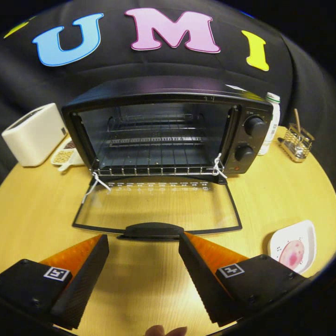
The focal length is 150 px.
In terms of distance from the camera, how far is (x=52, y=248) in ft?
0.597

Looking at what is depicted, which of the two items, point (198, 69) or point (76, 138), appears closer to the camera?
point (76, 138)

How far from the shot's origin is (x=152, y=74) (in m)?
0.482

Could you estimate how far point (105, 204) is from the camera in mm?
267

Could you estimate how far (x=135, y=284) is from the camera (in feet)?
0.528

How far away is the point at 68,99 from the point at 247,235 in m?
0.770

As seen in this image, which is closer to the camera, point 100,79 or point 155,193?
point 155,193

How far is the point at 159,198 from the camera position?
0.282m

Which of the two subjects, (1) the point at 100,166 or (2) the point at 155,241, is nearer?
(2) the point at 155,241

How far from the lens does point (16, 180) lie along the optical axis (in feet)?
0.981

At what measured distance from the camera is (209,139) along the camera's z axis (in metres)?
0.341

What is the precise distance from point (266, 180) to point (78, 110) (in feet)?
1.377

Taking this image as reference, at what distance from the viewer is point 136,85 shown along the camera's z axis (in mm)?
231

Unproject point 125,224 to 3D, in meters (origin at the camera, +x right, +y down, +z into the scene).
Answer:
(-0.071, 0.112, 0.239)

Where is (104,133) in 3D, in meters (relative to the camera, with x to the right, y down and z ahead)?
(-0.149, -0.097, 0.337)

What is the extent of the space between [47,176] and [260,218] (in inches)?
20.33

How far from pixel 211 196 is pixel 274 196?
162 mm
